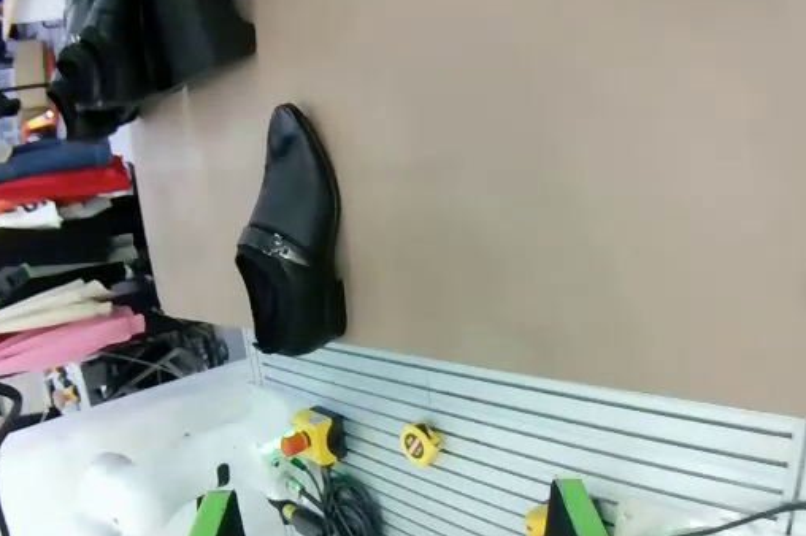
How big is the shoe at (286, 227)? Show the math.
Physical span ≈ 27.6 cm
Edge pixels: (281, 105), (293, 354)
Apparent span = √((293 - 281)² + (354 - 105)²) = 249 px
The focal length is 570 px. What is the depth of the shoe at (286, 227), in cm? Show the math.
Depth = focal length × physical span / apparent span = 570 × 27.6 / 249 = 63.2 cm
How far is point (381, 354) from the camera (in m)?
0.84
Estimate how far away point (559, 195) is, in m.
0.41
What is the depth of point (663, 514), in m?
0.55
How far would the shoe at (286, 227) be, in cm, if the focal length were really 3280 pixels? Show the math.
Depth = focal length × physical span / apparent span = 3280 × 27.6 / 249 = 363.6 cm
